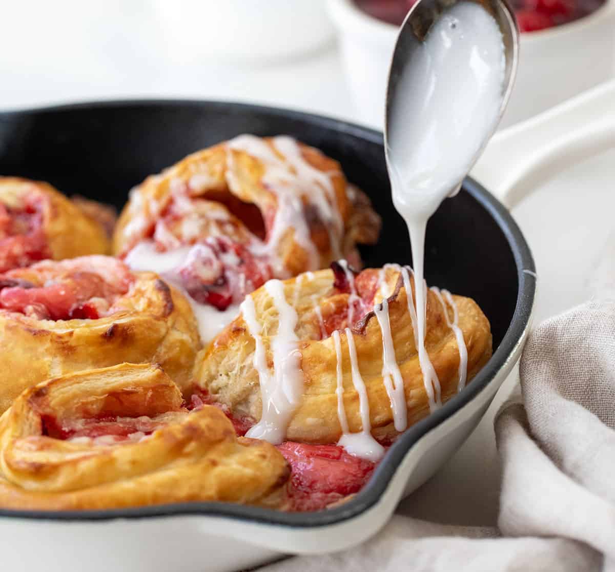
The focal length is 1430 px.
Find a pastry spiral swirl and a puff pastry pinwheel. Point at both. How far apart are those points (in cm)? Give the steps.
Pastry spiral swirl: at (242, 220), depth: about 47.4 cm
Puff pastry pinwheel: at (342, 356), depth: about 36.7 cm
Gap in the image plane: about 5.0 cm
Depth gap = 47.4 - 36.7 = 10.7 cm
Total distance = sqrt(gap in the image plane^2 + depth gap^2) = sqrt(5.0^2 + 10.7^2) = 11.8 cm
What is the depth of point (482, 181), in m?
0.44
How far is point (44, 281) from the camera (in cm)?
41.5
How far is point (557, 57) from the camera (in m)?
0.53
